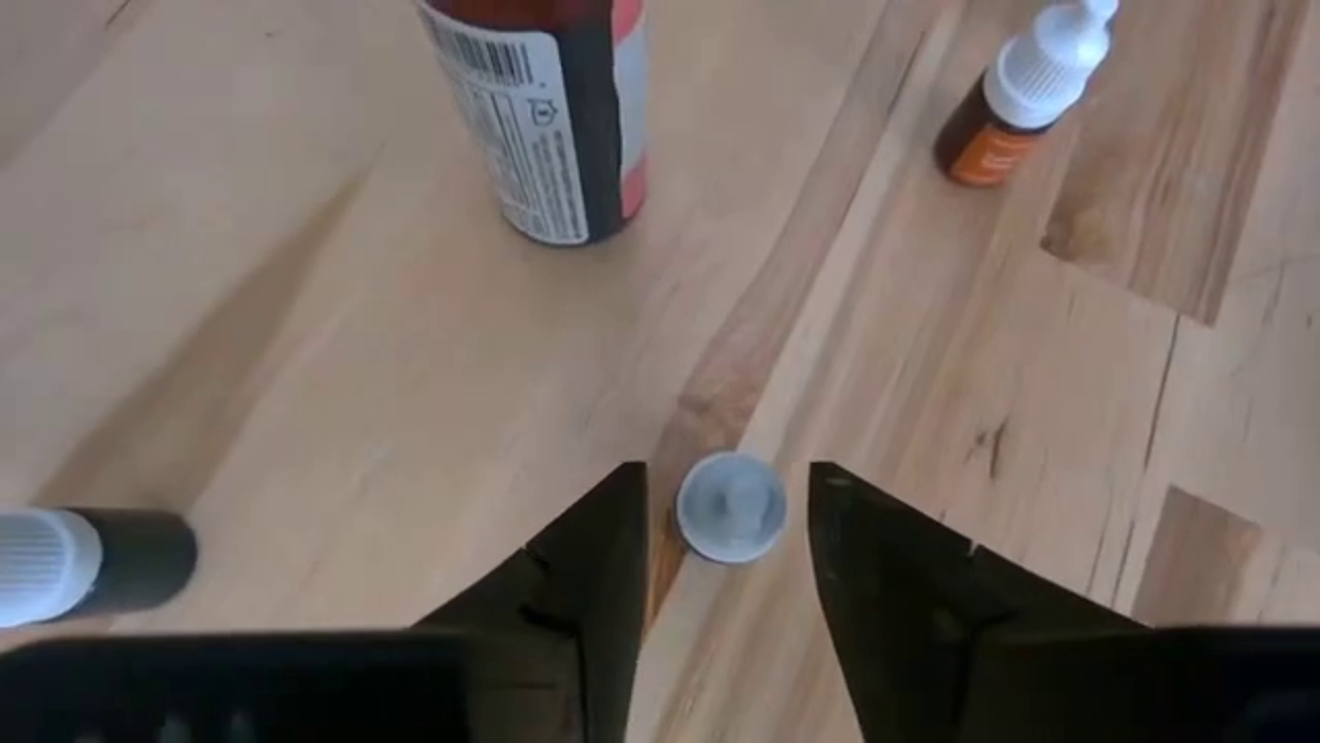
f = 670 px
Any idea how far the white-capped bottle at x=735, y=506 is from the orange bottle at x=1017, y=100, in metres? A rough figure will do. 0.10 metres
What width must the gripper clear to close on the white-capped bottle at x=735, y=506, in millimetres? 22 millimetres
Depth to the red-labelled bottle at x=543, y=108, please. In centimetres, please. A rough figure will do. 10 centimetres
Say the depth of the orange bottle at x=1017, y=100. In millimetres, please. 133 millimetres
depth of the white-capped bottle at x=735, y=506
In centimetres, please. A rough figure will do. 13 centimetres
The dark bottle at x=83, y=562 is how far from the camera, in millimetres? 106 millimetres
